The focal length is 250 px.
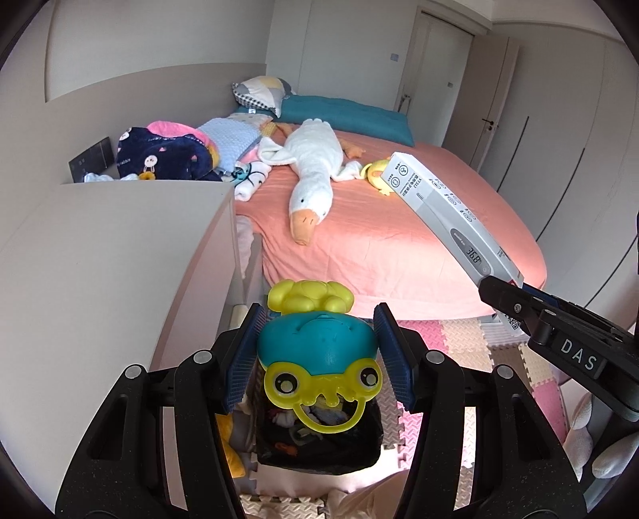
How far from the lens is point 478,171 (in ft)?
7.129

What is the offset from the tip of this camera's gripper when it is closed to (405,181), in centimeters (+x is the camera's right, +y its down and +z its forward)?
(6.5, -9.1, 4.4)

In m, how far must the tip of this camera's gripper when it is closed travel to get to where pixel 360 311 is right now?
0.925

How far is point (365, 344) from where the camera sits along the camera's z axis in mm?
99

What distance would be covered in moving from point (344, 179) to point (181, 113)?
812mm

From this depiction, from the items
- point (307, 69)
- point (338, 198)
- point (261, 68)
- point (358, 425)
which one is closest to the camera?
point (358, 425)

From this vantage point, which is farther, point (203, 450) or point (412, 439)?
point (412, 439)

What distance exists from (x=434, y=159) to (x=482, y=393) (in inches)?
74.78

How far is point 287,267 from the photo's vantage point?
84.2 cm

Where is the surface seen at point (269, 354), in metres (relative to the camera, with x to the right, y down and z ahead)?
(-0.021, 0.041, 0.093)

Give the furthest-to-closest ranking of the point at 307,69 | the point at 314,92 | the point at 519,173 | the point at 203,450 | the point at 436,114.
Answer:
1. the point at 436,114
2. the point at 314,92
3. the point at 307,69
4. the point at 519,173
5. the point at 203,450

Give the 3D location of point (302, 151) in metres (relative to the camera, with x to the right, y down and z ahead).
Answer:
(-0.076, -0.422, 0.948)

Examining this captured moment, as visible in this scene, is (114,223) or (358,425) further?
(358,425)

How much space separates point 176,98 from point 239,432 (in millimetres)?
1332

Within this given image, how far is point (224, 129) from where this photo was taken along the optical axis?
894mm

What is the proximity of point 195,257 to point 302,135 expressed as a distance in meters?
0.927

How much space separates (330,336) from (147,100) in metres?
0.971

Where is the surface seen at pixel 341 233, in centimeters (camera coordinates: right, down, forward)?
(6.7, -6.9, 79.9)

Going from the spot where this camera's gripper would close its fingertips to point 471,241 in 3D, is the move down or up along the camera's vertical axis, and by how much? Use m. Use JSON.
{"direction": "up", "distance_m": 0.044}

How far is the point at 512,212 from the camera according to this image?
1188mm

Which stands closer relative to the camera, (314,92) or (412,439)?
(412,439)

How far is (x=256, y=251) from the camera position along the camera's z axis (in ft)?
2.390

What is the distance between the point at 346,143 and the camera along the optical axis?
131.9cm

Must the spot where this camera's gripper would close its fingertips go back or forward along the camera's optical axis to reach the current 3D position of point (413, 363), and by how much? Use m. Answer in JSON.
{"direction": "back", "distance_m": 0.058}

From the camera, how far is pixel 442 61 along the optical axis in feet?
8.954

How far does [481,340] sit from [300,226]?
43.79 inches

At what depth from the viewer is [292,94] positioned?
174.6cm
